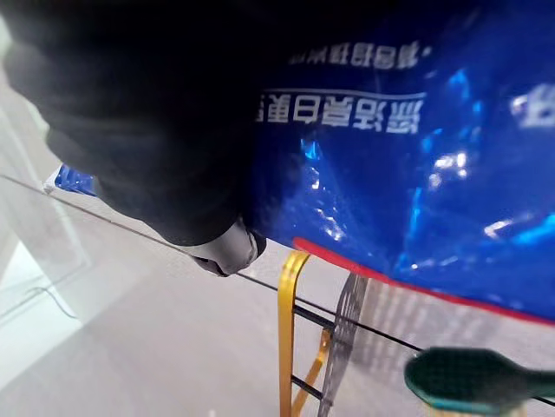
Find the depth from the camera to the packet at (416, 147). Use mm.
53 mm
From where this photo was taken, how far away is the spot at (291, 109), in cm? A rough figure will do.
6 cm
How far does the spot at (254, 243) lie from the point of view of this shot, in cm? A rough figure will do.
9 cm
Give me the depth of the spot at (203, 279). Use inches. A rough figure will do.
20 in
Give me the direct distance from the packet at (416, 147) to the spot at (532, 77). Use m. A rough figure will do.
0.02 m
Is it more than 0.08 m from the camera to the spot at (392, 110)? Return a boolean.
false
